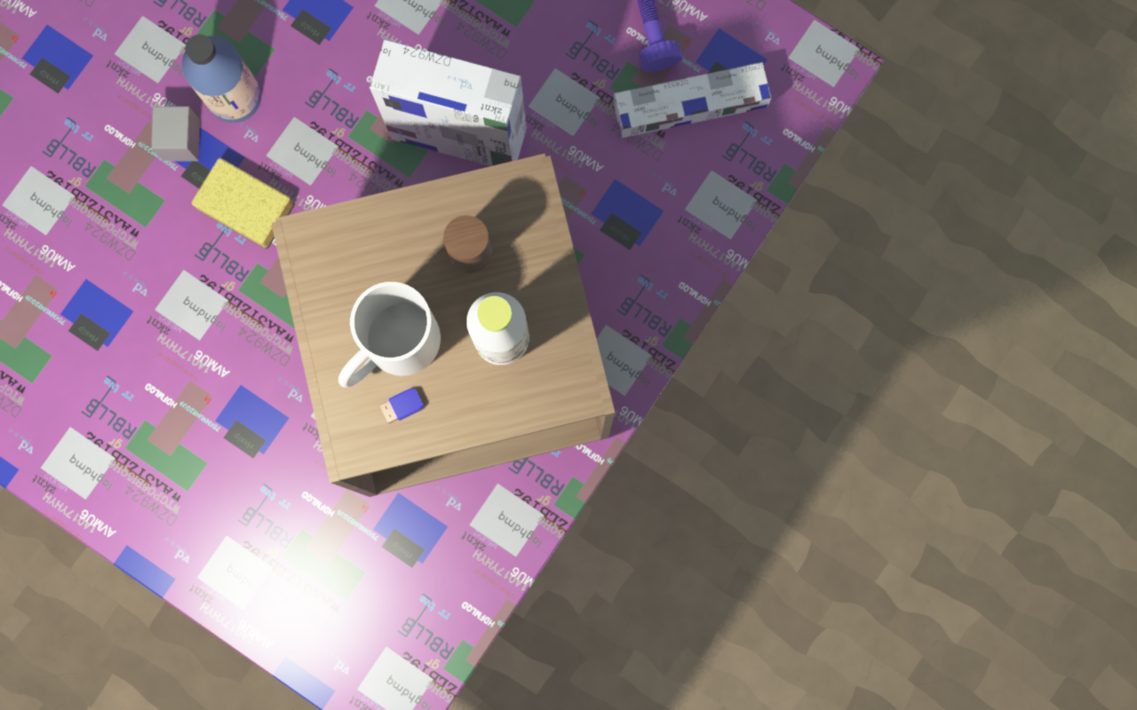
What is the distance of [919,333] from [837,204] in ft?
0.823

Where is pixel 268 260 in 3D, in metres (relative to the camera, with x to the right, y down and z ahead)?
(-0.350, -0.110, 1.840)

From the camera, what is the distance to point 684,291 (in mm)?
1833

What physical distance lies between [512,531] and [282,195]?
1.533 ft

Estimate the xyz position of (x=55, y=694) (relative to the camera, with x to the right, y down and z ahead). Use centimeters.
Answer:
(-81.2, 53.8, 249.6)

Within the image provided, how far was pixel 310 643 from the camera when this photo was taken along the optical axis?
5.839 feet

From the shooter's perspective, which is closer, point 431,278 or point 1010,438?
point 431,278

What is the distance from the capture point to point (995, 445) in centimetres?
254.4

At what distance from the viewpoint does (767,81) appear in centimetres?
182.9

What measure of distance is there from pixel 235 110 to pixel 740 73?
1.919 ft

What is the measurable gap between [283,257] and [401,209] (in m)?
0.124

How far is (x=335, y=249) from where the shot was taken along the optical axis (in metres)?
1.540

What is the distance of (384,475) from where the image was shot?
179.6 cm

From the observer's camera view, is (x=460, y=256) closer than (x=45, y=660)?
Yes

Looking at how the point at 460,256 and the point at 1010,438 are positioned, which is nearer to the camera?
the point at 460,256

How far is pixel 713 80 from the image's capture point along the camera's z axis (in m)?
1.829

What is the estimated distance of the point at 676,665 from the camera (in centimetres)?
249.8
